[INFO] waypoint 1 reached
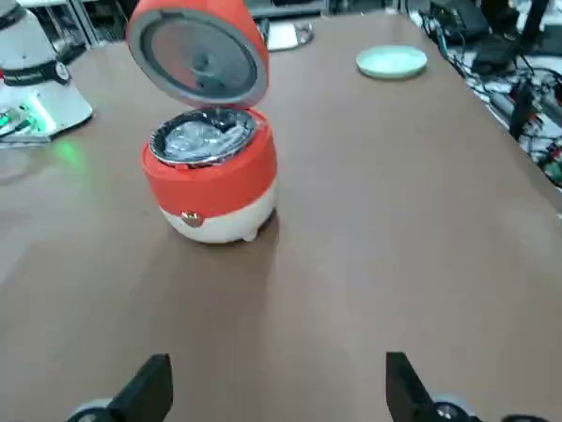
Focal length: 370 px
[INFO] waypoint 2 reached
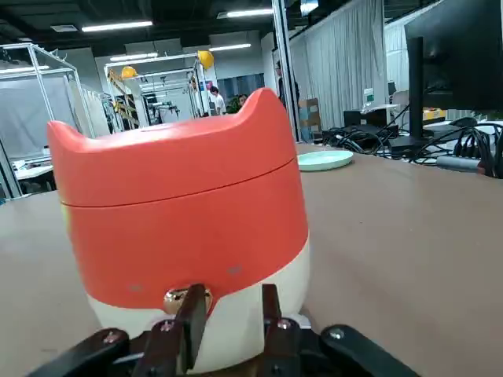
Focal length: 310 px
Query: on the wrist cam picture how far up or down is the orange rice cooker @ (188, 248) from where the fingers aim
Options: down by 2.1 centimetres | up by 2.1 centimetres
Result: up by 2.1 centimetres
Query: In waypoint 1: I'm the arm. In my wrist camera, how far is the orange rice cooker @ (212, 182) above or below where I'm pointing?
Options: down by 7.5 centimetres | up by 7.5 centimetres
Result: up by 7.5 centimetres
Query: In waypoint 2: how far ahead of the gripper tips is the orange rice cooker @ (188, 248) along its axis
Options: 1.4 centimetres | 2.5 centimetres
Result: 1.4 centimetres
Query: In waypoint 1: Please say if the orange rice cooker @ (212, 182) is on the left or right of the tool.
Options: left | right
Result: left
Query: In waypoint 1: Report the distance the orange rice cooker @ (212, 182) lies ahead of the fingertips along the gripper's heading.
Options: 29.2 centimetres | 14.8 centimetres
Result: 29.2 centimetres
